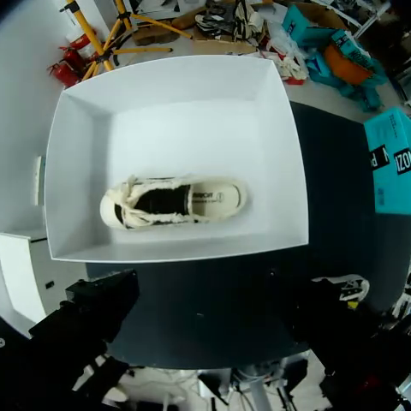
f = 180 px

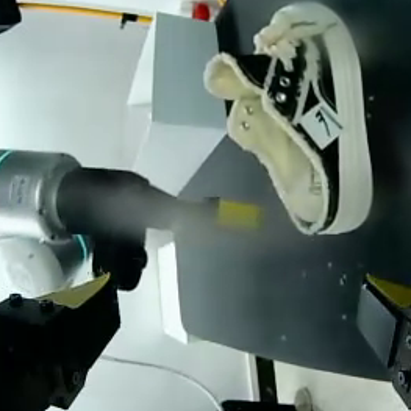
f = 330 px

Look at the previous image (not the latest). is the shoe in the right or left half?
Left.
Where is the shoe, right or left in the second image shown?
Right.
